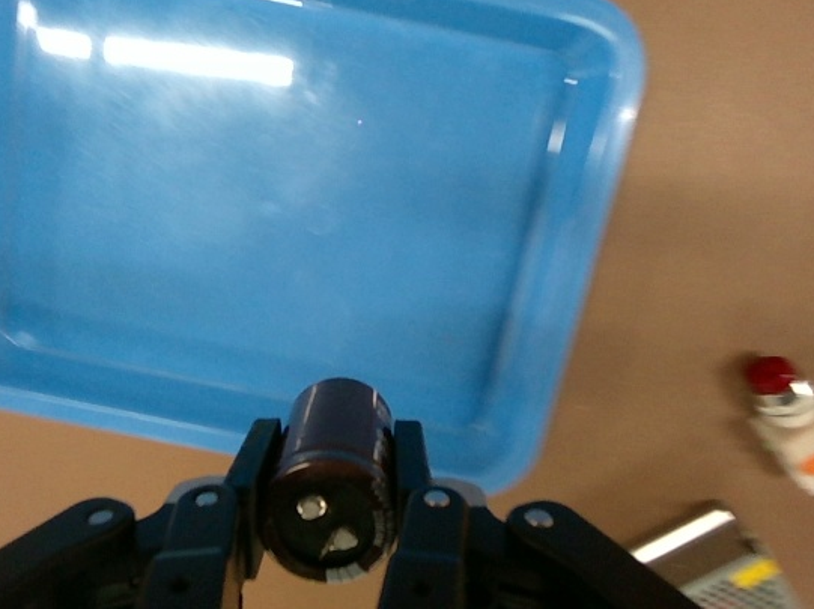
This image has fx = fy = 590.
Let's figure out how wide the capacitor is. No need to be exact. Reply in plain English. Close to 1 inch.
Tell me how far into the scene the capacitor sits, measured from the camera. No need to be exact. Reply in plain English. The depth is 5 inches.
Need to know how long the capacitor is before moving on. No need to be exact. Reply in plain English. Around 2 inches long.
